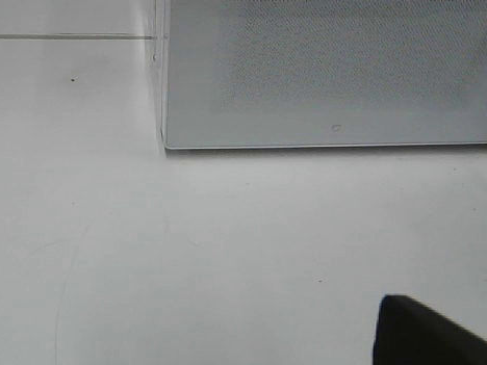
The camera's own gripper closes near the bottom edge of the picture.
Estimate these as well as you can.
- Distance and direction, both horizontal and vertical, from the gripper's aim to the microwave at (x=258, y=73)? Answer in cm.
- Right: 8.2 centimetres, up: 3.6 centimetres.
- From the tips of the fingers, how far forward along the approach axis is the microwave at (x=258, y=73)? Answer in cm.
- 39.9 centimetres.
